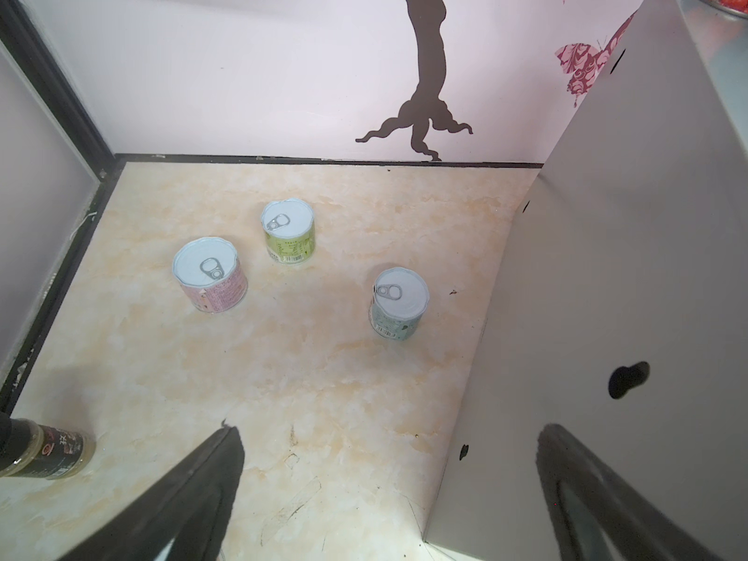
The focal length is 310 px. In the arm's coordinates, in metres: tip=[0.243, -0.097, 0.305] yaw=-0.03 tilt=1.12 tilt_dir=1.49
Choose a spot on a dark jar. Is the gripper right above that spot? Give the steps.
Dark jar: pixel (43, 458)
Going straight down, the gripper lands at: (352, 503)
Error right in the image ≈ -0.269 m
Error up in the image ≈ 0.028 m
Image right, in the arm's axes = (cos(yaw), sin(yaw)) = (cos(-0.03), sin(-0.03)) = (1.000, -0.030)
Image up, in the arm's axes = (-sin(yaw), cos(yaw)) = (0.030, 1.000)
Move = error right × image right + error up × image up = -0.269 × (1.000, -0.030) + 0.028 × (0.030, 1.000) = (-0.268, 0.036) m
Target = tip + move = (0.243, -0.097) + (-0.268, 0.036) = (-0.025, -0.061) m
Length of the move = √((-0.268)² + 0.036²) = 0.270 m
Lined up (within 0.02 m)? 0.270 ≥ 0.02, so no
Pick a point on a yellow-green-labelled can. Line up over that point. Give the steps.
Yellow-green-labelled can: pixel (289, 220)
Going straight down, the gripper lands at: (352, 503)
Error right in the image ≈ -0.110 m
Error up in the image ≈ 0.310 m
Image right, in the arm's axes = (cos(yaw), sin(yaw)) = (cos(-0.03), sin(-0.03)) = (1.000, -0.030)
Image up, in the arm's axes = (-sin(yaw), cos(yaw)) = (0.030, 1.000)
Move = error right × image right + error up × image up = -0.110 × (1.000, -0.030) + 0.310 × (0.030, 1.000) = (-0.101, 0.313) m
Target = tip + move = (0.243, -0.097) + (-0.101, 0.313) = (0.142, 0.216) m
Length of the move = √((-0.101)² + 0.313²) = 0.329 m
Lined up before the move (within 0.02 m)? 0.329 ≥ 0.02, so no
